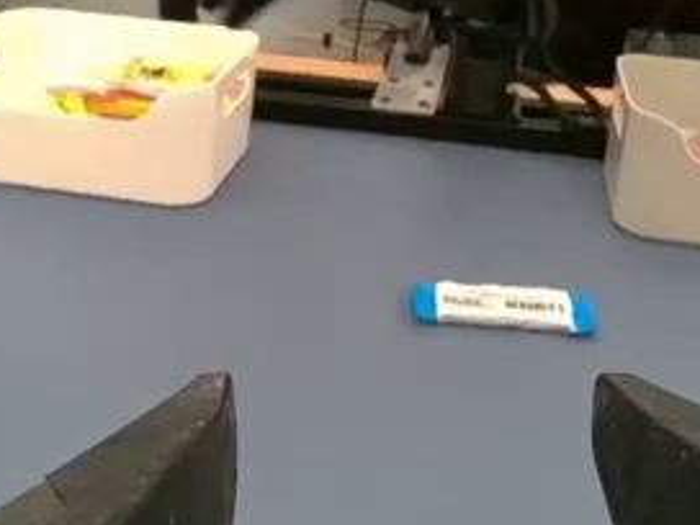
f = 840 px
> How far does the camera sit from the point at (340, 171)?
59.0 cm
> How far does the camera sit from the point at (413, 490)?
32.9 cm
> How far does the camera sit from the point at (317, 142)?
63.5 cm
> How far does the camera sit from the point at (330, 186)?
56.8 cm
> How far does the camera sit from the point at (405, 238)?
51.1 cm
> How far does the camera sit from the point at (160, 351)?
39.8 cm
